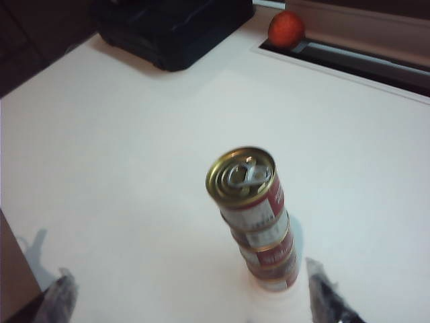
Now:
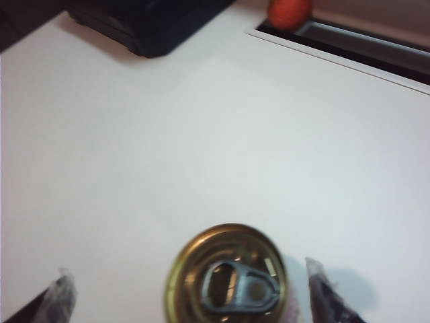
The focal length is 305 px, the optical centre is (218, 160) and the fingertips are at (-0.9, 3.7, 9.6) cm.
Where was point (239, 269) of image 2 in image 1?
[249, 167]
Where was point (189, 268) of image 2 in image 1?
[220, 170]
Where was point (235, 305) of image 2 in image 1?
[246, 181]
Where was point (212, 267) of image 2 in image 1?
[233, 167]
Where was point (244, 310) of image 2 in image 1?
[251, 183]
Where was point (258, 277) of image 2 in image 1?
[259, 169]
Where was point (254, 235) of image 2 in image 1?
[257, 152]
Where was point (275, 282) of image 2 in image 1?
[268, 171]
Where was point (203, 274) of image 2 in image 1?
[228, 172]
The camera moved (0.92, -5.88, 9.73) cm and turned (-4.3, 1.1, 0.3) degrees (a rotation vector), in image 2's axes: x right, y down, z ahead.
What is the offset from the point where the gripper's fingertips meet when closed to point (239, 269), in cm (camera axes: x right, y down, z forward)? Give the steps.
In image 1: (249, 167)
Lens distortion: small
Without the rotation = (249, 167) rotated by (4.3, -1.1, -0.3) degrees = (243, 144)
Disparity in y = 144 - 269 = -125 px
Pixels from centre = 144 - 160 = -16 px
Depth = (focal length * move down - pixels from centre * move ahead) / disparity = (305 * (-5.88) - (-16) * 9.73) / (-125) = (-1793.4 - (-155.68)) / (-125) = -1637.72 / (-125) = 13.1 cm
Right of the camera = (x - centre x) * depth / focal length = (239 - 218) * 13.1 / 305 = 0.9 cm
Down from the camera = (y - centre y) * depth / focal length = (269 - 160) * 13.1 / 305 = 4.7 cm
Offset = (right, down, depth) - fingertips = (0.9, 4.7, 13.1) - (-0.9, 3.7, 9.6) = (1.8, 1.0, 3.5) cm
Is that point where the fingertips would close? no
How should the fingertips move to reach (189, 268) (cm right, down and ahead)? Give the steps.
In image 1: (220, 170)
Lens distortion: small
Without the rotation = (220, 170) rotated by (4.3, -1.1, -0.3) degrees = (214, 147)
Disparity in y = 147 - 268 = -121 px
Pixels from centre = 147 - 160 = -13 px
Depth = (focal length * move down - pixels from centre * move ahead) / disparity = (305 * (-5.88) - (-13) * 9.73) / (-121) = (-1793.4 - (-126.49)) / (-121) = -1666.91 / (-121) = 13.8 cm
Right of the camera = (x - centre x) * depth / focal length = (189 - 218) * 13.8 / 305 = -1.3 cm
Down from the camera = (y - centre y) * depth / focal length = (268 - 160) * 13.8 / 305 = 4.9 cm
Offset = (right, down, depth) - fingertips = (-1.3, 4.9, 13.8) - (-0.9, 3.7, 9.6) = (-0.4, 1.2, 4.2) cm
Is that point where the fingertips would close? no
